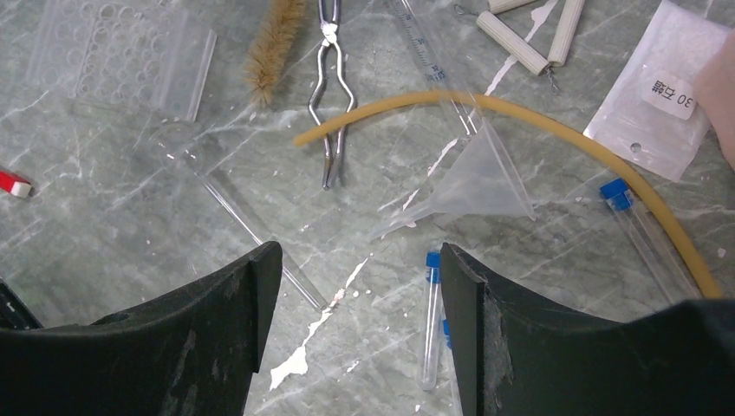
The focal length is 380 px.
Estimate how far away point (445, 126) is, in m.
0.25
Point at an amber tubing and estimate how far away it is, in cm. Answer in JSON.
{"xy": [425, 97], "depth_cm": 25.2}
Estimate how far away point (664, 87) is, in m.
0.22
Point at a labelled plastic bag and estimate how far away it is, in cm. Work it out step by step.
Position in the image: (649, 125)
Edge pixels: (629, 160), (711, 22)
Size in pixels = √((711 - 629)² + (160 - 22)²) = 161 px
Physical size ≈ 9.3 cm
Depth = focal length · physical size / size in pixels = 380 · 9.3 / 161 = 22.0 cm
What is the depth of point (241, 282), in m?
0.11
